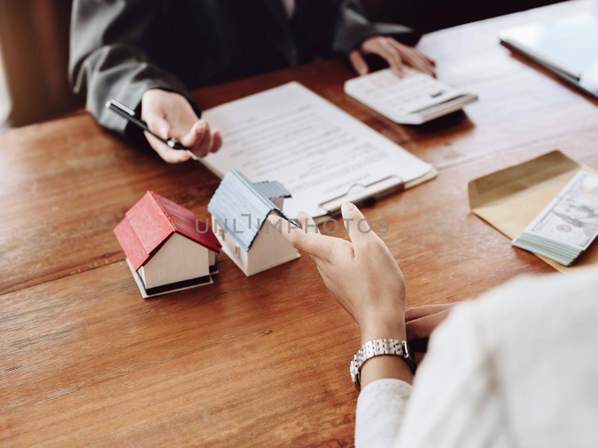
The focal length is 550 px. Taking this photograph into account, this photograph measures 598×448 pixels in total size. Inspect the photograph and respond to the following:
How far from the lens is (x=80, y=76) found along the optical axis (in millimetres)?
1414

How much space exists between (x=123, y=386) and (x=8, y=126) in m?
1.98

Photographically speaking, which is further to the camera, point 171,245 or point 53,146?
point 53,146

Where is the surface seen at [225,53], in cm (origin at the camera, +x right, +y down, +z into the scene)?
(-23, -53, 172)

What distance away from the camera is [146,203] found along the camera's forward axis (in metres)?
0.88

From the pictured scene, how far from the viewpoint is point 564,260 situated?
914mm

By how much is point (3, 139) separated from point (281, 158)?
2.13 ft

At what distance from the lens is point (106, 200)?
3.55ft

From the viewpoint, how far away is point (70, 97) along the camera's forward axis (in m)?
2.26

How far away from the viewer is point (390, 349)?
0.67 metres

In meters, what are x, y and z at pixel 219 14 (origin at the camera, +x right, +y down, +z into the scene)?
(-0.24, -0.62, 1.63)

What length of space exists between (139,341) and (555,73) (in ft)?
4.17

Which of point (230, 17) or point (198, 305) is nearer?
point (198, 305)

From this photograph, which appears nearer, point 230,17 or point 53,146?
point 53,146

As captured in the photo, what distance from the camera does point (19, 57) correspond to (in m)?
2.10

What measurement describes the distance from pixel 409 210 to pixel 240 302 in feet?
1.28

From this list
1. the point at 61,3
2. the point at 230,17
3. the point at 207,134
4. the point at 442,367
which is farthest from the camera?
the point at 61,3

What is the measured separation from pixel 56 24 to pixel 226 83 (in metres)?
0.97

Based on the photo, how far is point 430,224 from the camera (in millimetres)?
1023

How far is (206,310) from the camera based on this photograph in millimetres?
852

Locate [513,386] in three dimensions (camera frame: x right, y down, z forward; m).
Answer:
(0.16, 0.12, 0.40)

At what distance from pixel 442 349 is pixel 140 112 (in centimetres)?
96

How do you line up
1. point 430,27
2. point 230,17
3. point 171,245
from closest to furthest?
point 171,245 < point 230,17 < point 430,27
